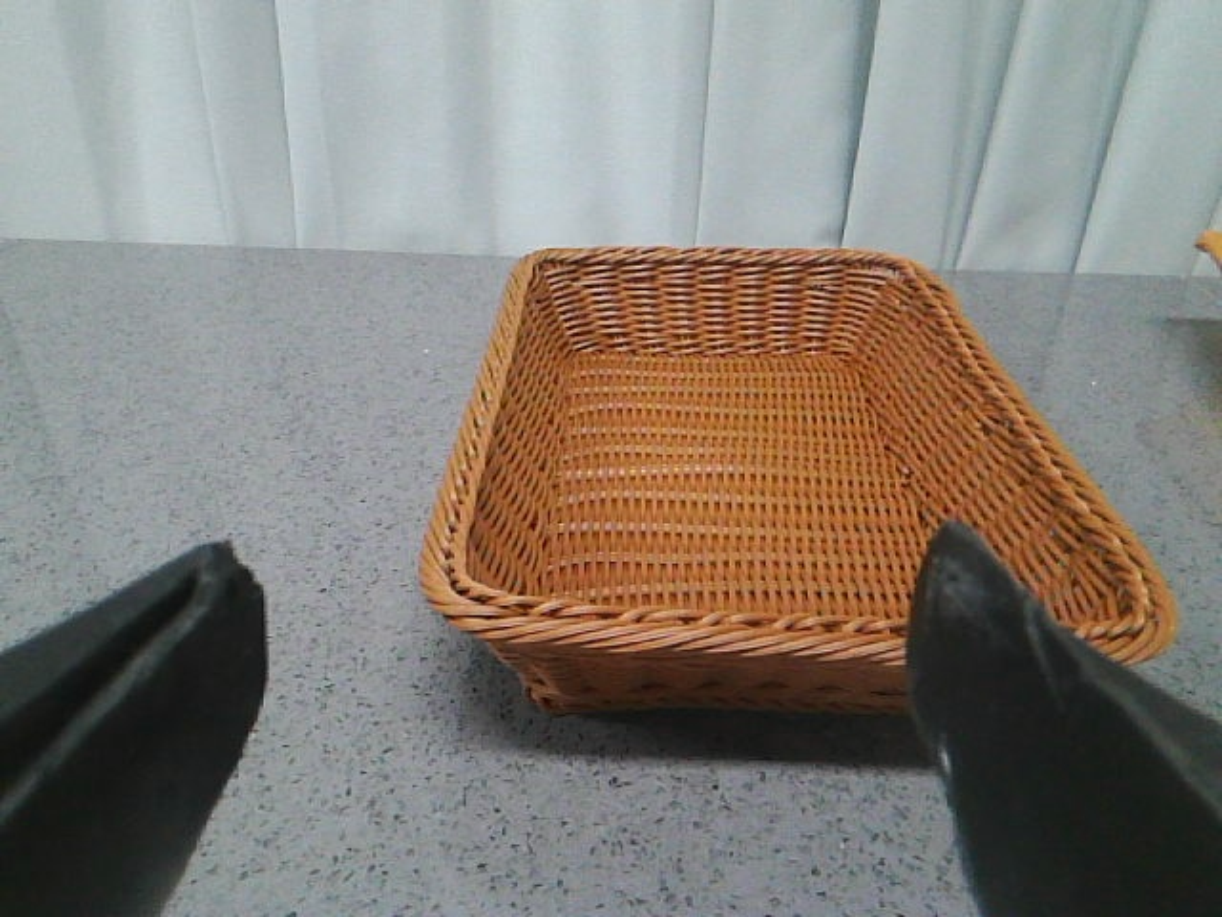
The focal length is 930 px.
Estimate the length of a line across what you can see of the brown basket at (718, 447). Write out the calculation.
True size ≈ 24.0 cm
Edge pixels: (445, 479), (1087, 479)
Size in the image = 1087 − 445 = 642 px
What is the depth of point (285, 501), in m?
0.441
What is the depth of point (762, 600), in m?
0.376
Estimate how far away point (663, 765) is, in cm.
31.4
